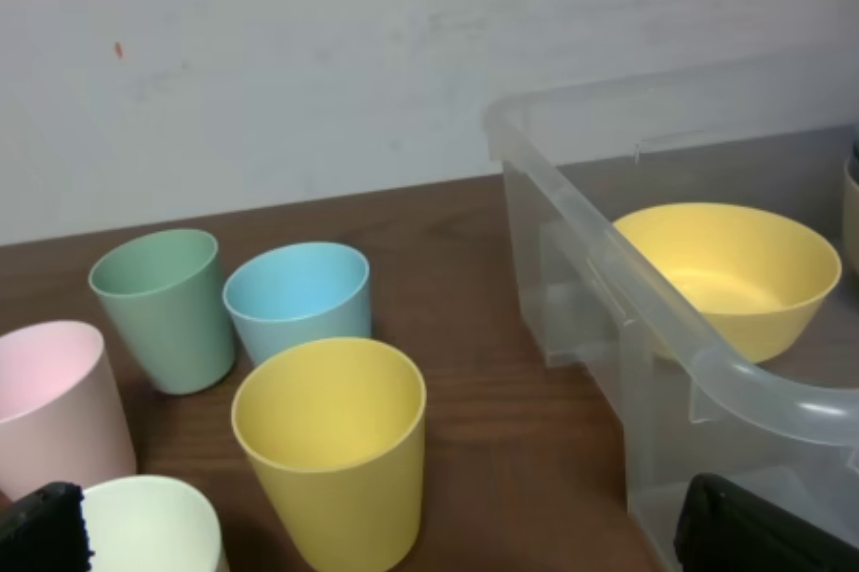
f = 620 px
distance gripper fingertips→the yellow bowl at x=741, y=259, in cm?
Distance is 35.4 centimetres.
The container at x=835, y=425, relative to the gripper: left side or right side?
Right, I think.
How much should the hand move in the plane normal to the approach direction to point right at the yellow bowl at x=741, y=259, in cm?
In the end effector's frame, pointing the fingers straight at the yellow bowl at x=741, y=259 calls for a shift of 22.0 centimetres to the right and 7.1 centimetres down.
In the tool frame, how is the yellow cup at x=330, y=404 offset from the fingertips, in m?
The fingertips will meet the yellow cup at x=330, y=404 after a gripper-frame move of 0.018 metres to the left, 0.099 metres down and 0.162 metres forward.
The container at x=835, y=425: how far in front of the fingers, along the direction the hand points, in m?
Roughly 0.043 metres.
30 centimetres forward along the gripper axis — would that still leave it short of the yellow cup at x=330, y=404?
No
